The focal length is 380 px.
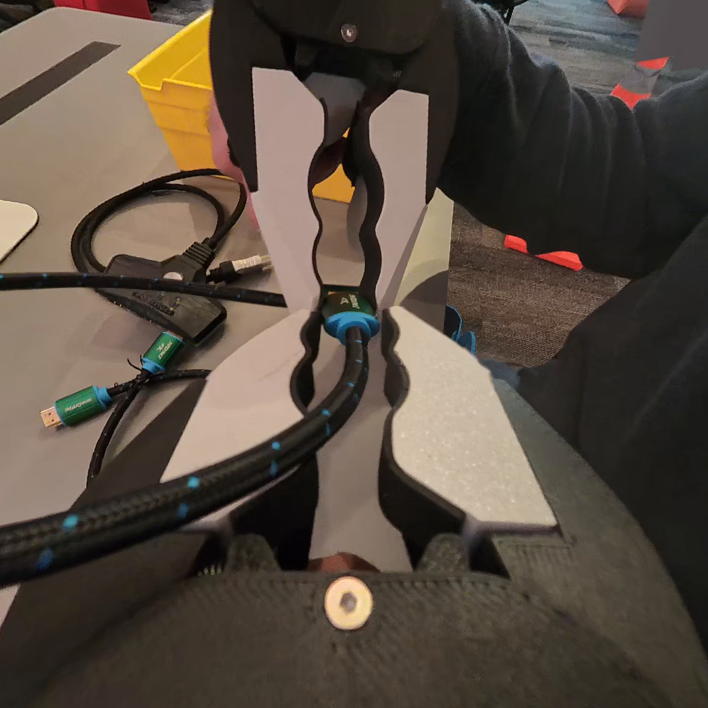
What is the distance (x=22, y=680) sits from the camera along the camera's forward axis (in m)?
0.046

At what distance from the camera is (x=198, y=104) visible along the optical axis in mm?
352

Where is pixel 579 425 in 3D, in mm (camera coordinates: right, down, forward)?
(141, 44, 237)

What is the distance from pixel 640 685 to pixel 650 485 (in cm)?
18.5

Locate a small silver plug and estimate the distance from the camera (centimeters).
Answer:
(247,266), 34.0 centimeters

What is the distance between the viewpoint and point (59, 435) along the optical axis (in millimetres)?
264

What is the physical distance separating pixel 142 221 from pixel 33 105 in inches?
11.78

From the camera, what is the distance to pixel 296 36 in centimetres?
12.5

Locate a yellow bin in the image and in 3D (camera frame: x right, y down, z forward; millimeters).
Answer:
(174, 108), at (-177, -243, 362)

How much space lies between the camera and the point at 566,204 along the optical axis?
0.915 feet

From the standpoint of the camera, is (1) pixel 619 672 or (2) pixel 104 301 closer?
(1) pixel 619 672

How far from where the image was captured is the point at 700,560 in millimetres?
164

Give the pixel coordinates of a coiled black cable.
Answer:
(120, 200)

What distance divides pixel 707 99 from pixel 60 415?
0.487 metres

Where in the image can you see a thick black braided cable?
(242, 471)

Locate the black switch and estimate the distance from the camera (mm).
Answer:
[174, 307], 297 mm

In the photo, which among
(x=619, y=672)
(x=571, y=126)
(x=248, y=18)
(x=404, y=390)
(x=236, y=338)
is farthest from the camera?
(x=236, y=338)

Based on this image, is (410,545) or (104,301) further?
(104,301)

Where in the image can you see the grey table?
(0,379)

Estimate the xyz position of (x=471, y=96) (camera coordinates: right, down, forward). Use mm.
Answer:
(71, -157, 224)

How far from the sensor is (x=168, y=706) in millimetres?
42

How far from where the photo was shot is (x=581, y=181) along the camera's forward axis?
0.269 meters

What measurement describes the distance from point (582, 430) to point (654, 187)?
0.619 feet
